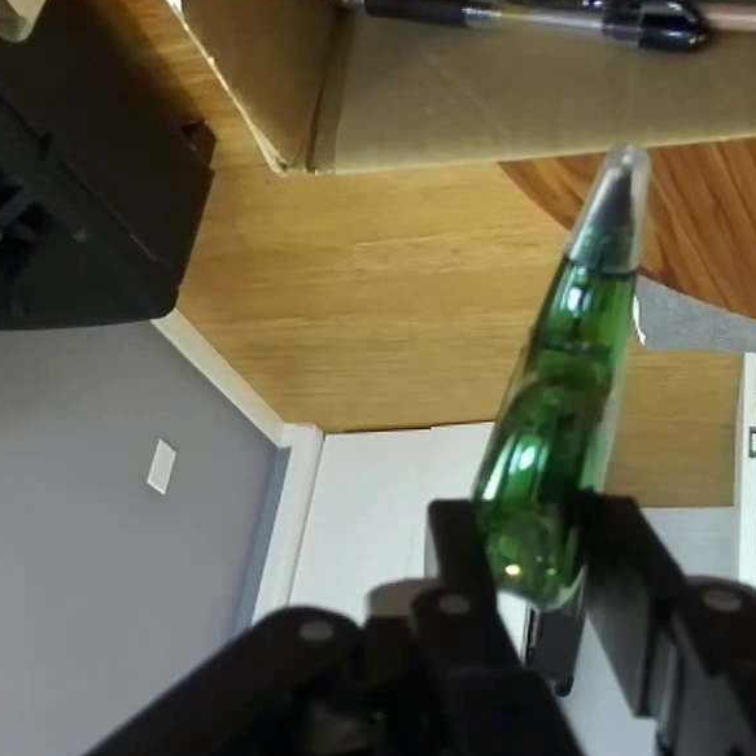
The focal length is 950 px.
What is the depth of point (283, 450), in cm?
311.5
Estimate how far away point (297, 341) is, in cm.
261.4
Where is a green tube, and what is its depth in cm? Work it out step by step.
Location: (543, 466)
Opposite edges: (519, 362), (619, 386)
Size in pixels = √((619 - 519)² + (386 - 362)²) = 103 px
Real size ≈ 1.9 cm
Distance from the camera = focal length · real size / size in pixels = 950 · 1.9 / 103 = 17.5 cm
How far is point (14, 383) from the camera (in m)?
2.103
